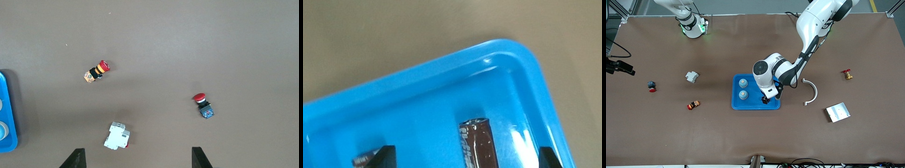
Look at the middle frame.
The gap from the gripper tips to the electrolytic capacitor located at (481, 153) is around 56 millimeters.
